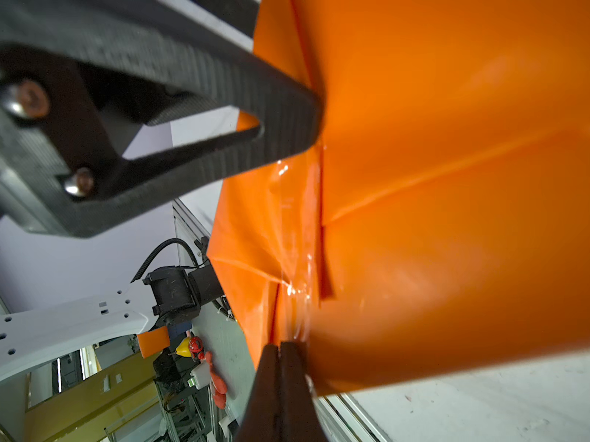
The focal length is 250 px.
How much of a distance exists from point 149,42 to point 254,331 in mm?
94

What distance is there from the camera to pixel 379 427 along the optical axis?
0.877 ft

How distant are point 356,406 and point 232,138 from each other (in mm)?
320

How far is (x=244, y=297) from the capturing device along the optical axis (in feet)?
0.348

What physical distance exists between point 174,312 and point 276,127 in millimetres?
402

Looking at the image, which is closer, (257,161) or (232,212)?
(257,161)

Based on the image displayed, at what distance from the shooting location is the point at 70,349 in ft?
0.941

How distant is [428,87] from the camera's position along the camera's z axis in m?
0.043

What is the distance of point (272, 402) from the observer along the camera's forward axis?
0.067 metres

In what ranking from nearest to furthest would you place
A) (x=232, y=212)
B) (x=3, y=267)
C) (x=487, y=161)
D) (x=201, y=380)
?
(x=487, y=161) → (x=232, y=212) → (x=3, y=267) → (x=201, y=380)

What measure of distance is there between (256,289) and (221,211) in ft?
0.119

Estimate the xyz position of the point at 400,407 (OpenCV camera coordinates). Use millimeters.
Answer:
(95, 159, 239)

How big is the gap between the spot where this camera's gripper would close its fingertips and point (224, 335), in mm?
564

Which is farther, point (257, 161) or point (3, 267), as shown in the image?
point (3, 267)

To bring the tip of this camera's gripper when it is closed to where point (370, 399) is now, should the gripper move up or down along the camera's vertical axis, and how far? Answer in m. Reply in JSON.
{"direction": "down", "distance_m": 0.124}

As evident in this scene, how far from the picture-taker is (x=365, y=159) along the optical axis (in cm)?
5.4

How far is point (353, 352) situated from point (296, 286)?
0.077 feet

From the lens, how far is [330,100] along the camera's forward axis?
0.055m

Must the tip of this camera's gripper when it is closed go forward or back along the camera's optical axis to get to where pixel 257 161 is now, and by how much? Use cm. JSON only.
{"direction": "back", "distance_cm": 3.0}

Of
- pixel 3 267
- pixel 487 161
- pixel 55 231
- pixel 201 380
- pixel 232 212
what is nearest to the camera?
pixel 487 161

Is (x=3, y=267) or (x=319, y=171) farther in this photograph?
(x=3, y=267)

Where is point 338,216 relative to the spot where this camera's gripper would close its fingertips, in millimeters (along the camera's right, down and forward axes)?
(19, -49, -33)

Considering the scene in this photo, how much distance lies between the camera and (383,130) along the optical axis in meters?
0.050

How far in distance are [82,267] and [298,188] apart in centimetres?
72.8

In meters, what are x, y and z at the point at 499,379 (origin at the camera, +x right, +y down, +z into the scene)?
(0.130, 0.095, 0.172)

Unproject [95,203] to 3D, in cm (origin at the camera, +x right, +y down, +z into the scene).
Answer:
(-5.4, -0.4, 6.3)

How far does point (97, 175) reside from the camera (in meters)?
0.064
